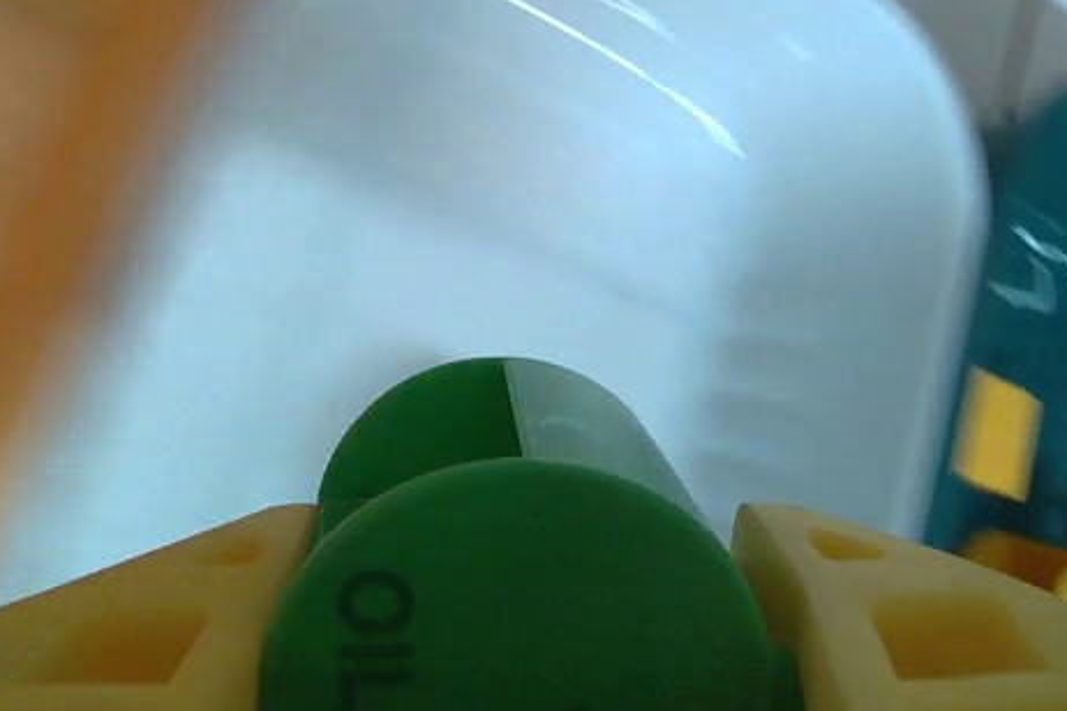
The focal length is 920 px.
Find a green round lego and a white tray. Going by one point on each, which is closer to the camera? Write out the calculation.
Green round lego: pixel (532, 587), depth ≈ 5.8 cm
White tray: pixel (532, 79), depth ≈ 22.0 cm
Compare the depths: 5.8 < 22.0
Closer: green round lego
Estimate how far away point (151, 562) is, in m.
0.073
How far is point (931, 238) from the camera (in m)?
0.203
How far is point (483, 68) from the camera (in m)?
0.215
